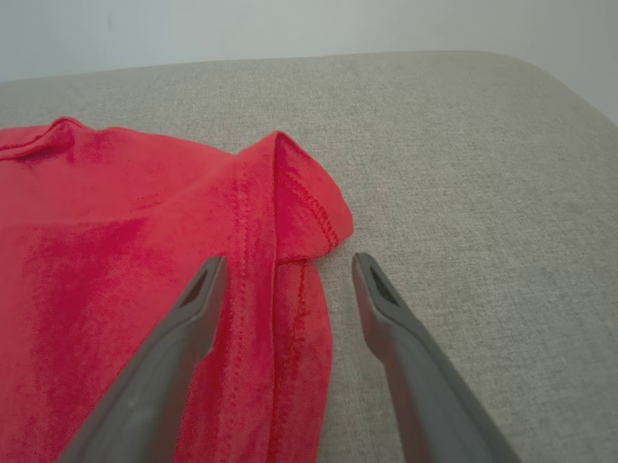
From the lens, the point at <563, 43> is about 51.2 centimeters away.
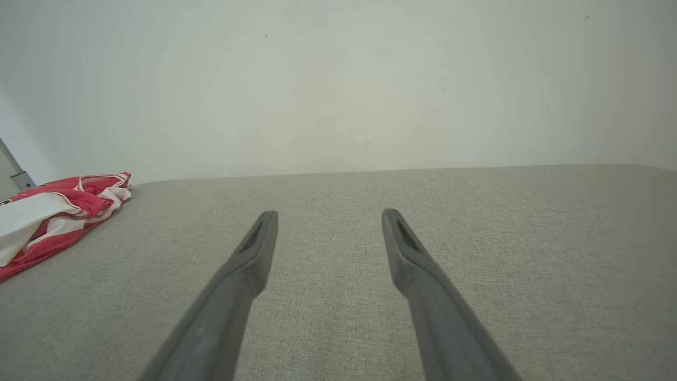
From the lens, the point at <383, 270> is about 23.5 centimeters away.
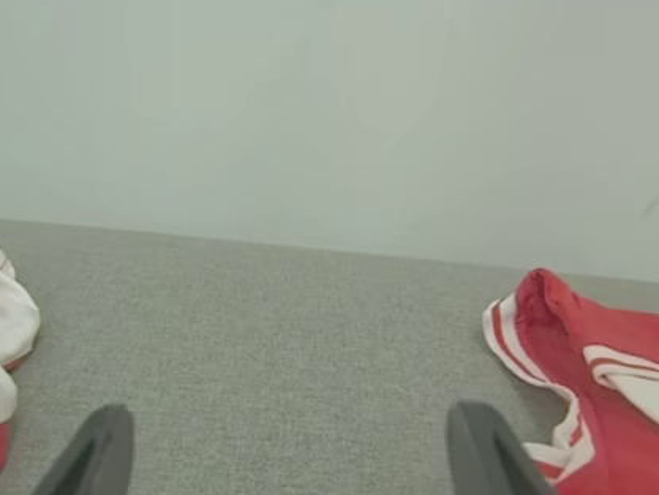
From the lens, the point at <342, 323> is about 36.1 centimeters away.
